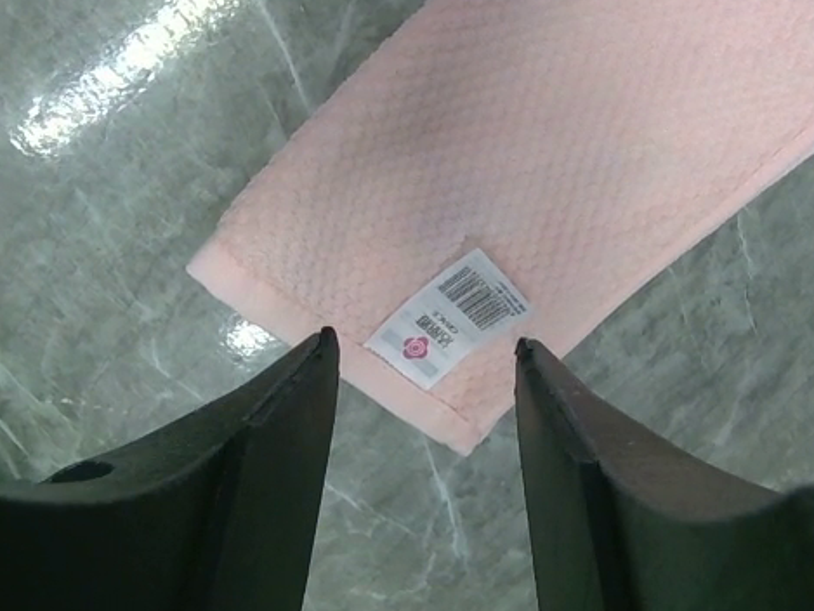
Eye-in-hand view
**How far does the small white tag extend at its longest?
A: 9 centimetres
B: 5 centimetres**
B

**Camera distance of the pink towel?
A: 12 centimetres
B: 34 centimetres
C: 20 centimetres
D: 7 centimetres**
C

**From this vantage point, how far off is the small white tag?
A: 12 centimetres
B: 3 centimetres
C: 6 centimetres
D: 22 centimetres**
D

